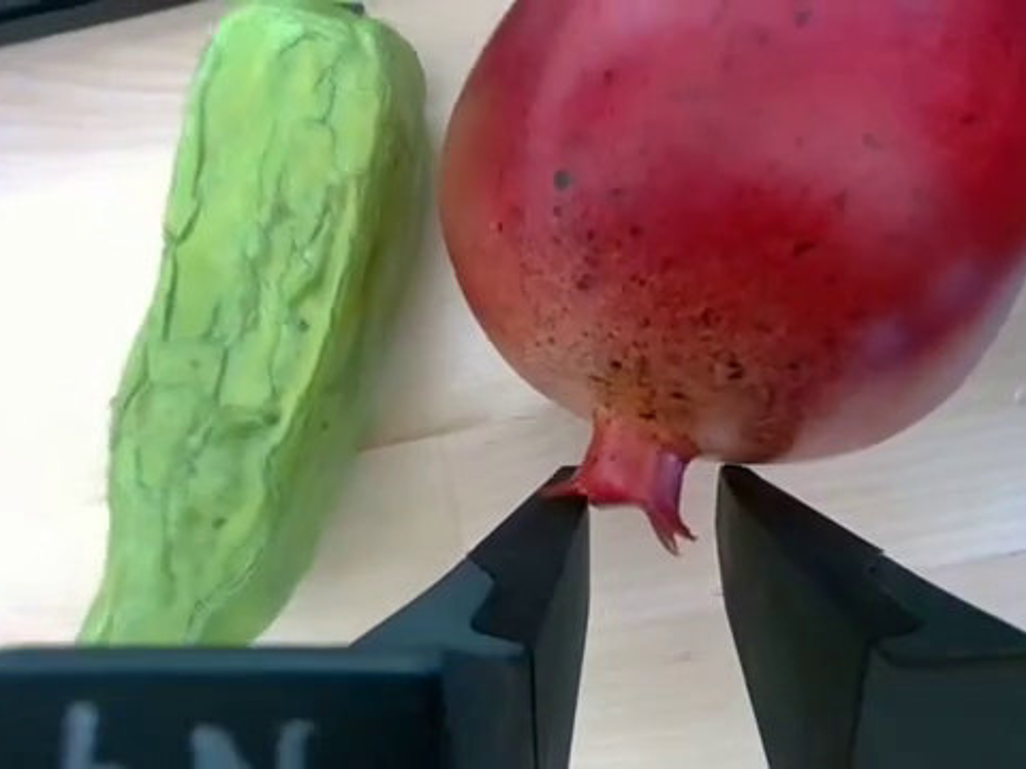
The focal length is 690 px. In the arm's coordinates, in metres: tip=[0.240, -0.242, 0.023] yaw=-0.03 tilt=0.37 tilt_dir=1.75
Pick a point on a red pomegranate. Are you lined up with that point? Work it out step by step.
Red pomegranate: at (751, 178)
Spot straight below the gripper: (651, 496)
Offset right in the picture ≈ 0.010 m
Offset up in the picture ≈ 0.040 m
Picture right, in the arm's axes = (cos(yaw), sin(yaw)) = (cos(-0.03), sin(-0.03)) = (1.000, -0.030)
Picture up, in the arm's axes = (-sin(yaw), cos(yaw)) = (0.030, 1.000)
Move = offset right * picture right + offset up * picture up = 0.010 * (1.000, -0.030) + 0.040 * (0.030, 1.000) = (0.011, 0.040) m
Goal = tip + move = (0.240, -0.242) + (0.011, 0.040) = (0.251, -0.202) m
Length of the move = sqrt(0.011^2 + 0.040^2) = 0.041 m
Lined up (within 0.02 m)? 0.041 >= 0.02, so no
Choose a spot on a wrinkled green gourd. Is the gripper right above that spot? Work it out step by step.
Wrinkled green gourd: at (296, 210)
Spot straight below the gripper: (651, 496)
Offset right in the picture ≈ -0.058 m
Offset up in the picture ≈ 0.046 m
Picture right, in the arm's axes = (cos(yaw), sin(yaw)) = (cos(-0.03), sin(-0.03)) = (1.000, -0.030)
Picture up, in the arm's axes = (-sin(yaw), cos(yaw)) = (0.030, 1.000)
Move = offset right * picture right + offset up * picture up = -0.058 * (1.000, -0.030) + 0.046 * (0.030, 1.000) = (-0.057, 0.048) m
Goal = tip + move = (0.240, -0.242) + (-0.057, 0.048) = (0.183, -0.194) m
Length of the move = sqrt((-0.057)^2 + 0.048^2) = 0.075 m
Lined up (within 0.02 m)? 0.075 >= 0.02, so no
